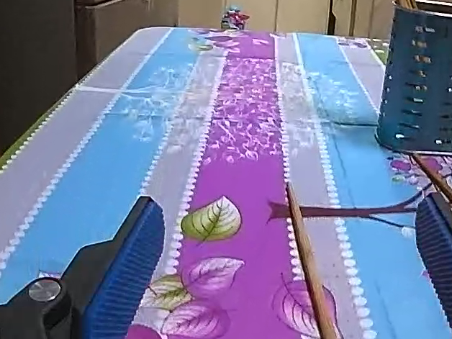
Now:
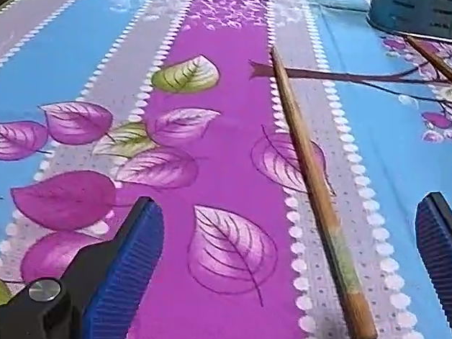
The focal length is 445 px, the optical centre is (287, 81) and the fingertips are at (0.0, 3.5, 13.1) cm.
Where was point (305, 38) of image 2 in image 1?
[317, 167]
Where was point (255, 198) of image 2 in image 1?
out of view
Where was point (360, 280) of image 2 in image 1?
out of view
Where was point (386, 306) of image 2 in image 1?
out of view
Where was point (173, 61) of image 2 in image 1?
[199, 203]
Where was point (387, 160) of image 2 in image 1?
[388, 300]
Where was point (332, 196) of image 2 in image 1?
out of view
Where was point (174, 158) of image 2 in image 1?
[208, 310]
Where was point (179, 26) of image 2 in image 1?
[201, 160]
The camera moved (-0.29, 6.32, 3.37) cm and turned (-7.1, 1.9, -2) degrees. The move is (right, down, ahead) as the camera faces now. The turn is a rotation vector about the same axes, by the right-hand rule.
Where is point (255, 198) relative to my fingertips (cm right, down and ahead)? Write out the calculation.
Same point in image 1: out of view, so can't triangulate
Estimated depth: about 18.8 cm
Right of the camera: about -1.4 cm
Down from the camera: about 5.1 cm
Offset = (right, down, depth) - fingertips = (-1.4, 5.1, 18.8) - (0.0, 3.5, 13.1) = (-1.4, 1.6, 5.7) cm
Between the fingers? no
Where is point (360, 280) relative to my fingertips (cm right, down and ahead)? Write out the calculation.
Same point in image 1: out of view, so can't triangulate
Estimated depth: about 15.3 cm
Right of the camera: about 2.7 cm
Down from the camera: about 7.4 cm
Offset = (right, down, depth) - fingertips = (2.7, 7.4, 15.3) - (0.0, 3.5, 13.1) = (2.7, 3.9, 2.2) cm
Between the fingers? no
